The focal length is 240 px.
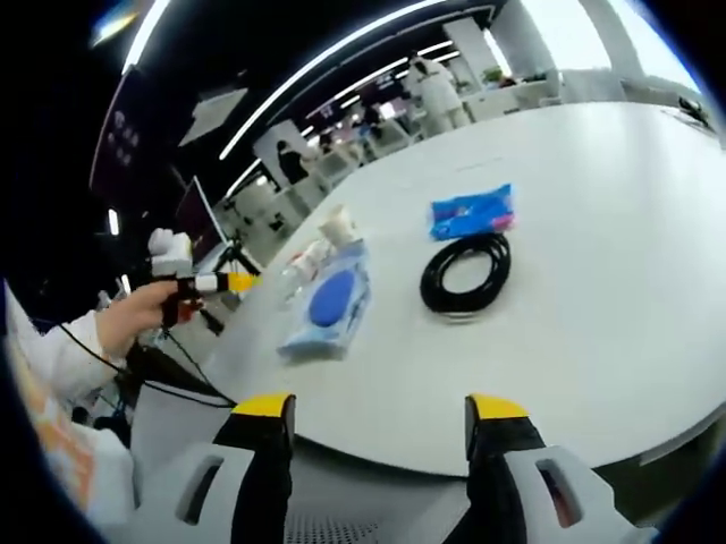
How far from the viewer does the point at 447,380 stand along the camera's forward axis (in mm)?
184

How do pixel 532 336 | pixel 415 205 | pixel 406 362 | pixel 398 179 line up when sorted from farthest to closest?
pixel 398 179 > pixel 415 205 > pixel 406 362 > pixel 532 336

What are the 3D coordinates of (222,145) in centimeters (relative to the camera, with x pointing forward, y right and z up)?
(358.8, -311.9, 280.3)

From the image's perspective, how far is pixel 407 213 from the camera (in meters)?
0.454

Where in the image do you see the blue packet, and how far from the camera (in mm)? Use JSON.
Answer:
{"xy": [472, 212], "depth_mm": 317}

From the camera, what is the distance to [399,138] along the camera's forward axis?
243.5 centimetres

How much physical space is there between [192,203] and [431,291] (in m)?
0.741

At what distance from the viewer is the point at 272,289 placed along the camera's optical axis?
1.810 feet

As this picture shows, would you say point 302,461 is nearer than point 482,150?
Yes

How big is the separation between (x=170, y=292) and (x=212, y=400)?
195 mm

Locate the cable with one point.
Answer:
(465,272)

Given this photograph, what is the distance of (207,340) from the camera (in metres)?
1.454

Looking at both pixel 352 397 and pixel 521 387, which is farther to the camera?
pixel 352 397

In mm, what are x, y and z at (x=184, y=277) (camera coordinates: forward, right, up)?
(270, -280, 7)

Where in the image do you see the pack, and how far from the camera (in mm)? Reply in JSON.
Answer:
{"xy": [331, 297], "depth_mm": 353}

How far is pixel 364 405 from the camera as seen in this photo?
0.674 feet

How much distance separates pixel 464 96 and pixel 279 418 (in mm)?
3433

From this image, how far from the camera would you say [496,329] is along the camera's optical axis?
0.627 ft

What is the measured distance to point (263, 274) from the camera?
27.26 inches

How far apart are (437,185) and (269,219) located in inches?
176.35
